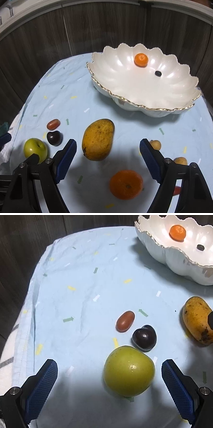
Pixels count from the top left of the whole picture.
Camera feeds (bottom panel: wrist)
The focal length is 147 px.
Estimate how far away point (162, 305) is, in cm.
20.6
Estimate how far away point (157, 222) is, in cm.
30.8
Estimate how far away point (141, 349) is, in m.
0.17
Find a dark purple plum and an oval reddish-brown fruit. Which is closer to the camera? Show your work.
Dark purple plum: pixel (145, 338), depth ~ 15.4 cm
Oval reddish-brown fruit: pixel (125, 321), depth ~ 17.6 cm
Compare the depths: 15.4 < 17.6
Closer: dark purple plum
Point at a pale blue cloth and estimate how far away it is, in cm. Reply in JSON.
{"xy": [87, 278], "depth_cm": 24.3}
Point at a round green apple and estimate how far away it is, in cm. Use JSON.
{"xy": [128, 370], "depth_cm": 11.2}
